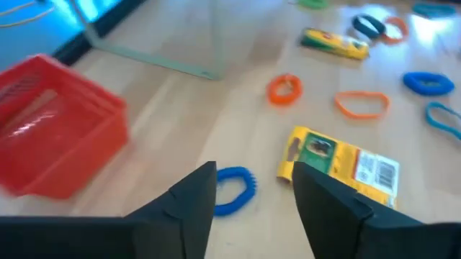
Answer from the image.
From the fingertips, the distance to the red basket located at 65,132 comes to 0.260 m.
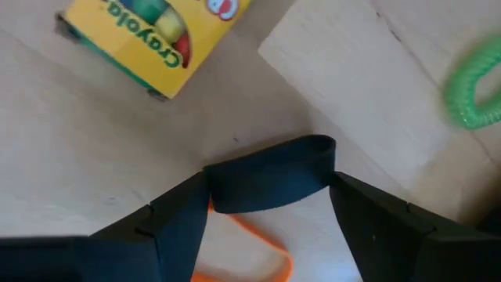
From the fingertips, the distance to the yellow crayon box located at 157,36 comes to 0.071 m.
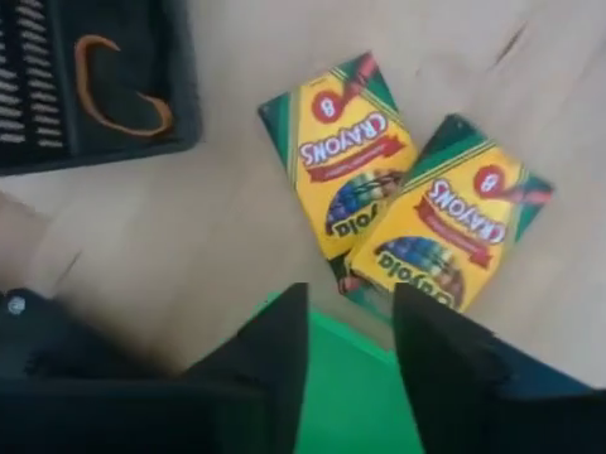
From the fingertips, the distance to the yellow crayon box located at 469,201 comes to 0.137 m.
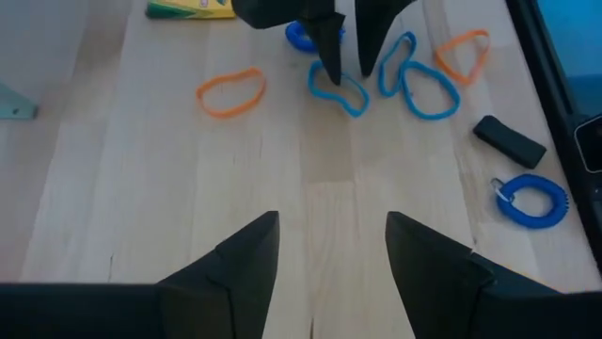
From the fingertips, the distance to the yellow crayon box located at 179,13 comes to 0.326 m.
